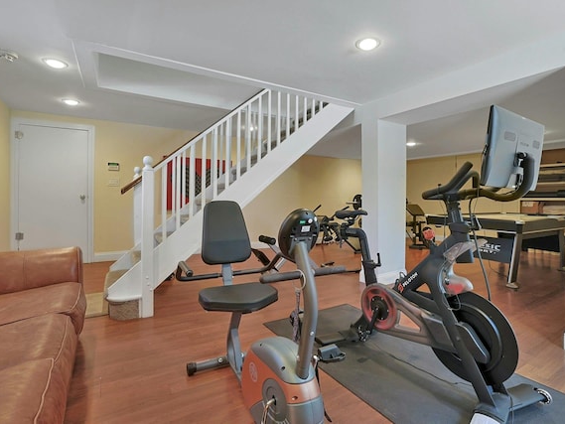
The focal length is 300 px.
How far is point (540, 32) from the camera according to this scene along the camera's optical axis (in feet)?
6.81

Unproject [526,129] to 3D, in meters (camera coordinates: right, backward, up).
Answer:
(1.16, -1.41, 0.39)

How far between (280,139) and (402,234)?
2028 millimetres

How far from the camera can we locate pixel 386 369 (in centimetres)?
189

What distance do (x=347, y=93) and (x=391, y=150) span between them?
0.92m

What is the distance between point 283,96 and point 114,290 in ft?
10.3

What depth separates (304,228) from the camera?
1182 mm

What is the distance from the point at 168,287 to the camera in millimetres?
3746

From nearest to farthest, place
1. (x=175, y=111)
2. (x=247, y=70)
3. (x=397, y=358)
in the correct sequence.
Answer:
(x=397, y=358) → (x=247, y=70) → (x=175, y=111)

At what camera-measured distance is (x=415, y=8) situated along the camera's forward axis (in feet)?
6.04

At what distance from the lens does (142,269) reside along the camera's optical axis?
8.89 feet

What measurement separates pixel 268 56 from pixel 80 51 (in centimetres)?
150

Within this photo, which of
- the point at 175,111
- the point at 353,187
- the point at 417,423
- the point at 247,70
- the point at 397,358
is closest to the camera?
the point at 417,423

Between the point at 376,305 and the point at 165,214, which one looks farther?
the point at 165,214

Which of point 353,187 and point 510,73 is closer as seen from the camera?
point 510,73

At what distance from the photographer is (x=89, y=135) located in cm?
487

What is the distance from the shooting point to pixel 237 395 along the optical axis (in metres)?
1.65

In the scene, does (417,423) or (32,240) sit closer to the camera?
(417,423)

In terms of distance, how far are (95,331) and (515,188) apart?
300 centimetres

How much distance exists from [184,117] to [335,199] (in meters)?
4.17

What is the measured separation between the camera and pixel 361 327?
2.26 m

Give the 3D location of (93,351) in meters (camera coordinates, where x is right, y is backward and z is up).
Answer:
(-1.30, -2.14, -0.96)

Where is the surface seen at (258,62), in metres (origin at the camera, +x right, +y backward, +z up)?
(-0.20, -2.62, 1.29)
